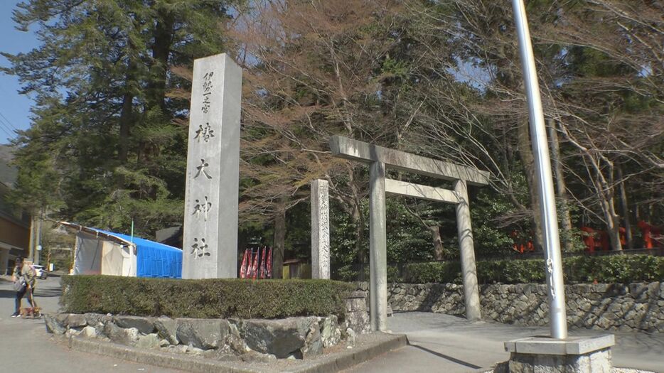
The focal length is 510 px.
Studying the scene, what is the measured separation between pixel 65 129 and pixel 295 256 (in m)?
12.1

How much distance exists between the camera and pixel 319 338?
7.68 meters

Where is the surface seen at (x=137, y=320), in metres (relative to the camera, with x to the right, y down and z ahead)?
(-3.12, 2.15, 8.26)

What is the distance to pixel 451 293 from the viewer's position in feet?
52.7

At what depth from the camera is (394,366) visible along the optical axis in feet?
25.8

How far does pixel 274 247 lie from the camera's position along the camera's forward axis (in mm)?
21734

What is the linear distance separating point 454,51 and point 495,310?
8320mm

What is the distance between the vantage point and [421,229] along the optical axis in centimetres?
1911

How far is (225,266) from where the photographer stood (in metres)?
8.80

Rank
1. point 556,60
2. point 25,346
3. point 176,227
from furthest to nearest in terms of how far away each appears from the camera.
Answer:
point 176,227 > point 556,60 > point 25,346

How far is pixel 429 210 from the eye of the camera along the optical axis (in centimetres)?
1850

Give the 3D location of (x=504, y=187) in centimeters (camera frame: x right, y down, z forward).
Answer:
(563, 5, 1680)

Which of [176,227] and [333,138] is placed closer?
[333,138]

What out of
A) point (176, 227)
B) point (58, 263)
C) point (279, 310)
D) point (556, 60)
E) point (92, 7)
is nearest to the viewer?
point (279, 310)

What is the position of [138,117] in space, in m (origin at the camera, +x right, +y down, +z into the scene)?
(-8.20, -2.93, 21.84)

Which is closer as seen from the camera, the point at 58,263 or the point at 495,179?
the point at 495,179

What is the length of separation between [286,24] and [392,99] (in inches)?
176

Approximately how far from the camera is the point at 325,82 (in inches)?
671

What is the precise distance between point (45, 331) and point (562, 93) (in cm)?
1368

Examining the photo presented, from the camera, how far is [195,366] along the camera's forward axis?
23.0ft

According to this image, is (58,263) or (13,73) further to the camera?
(58,263)

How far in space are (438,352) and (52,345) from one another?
6.65m

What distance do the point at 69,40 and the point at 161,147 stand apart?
5660 mm
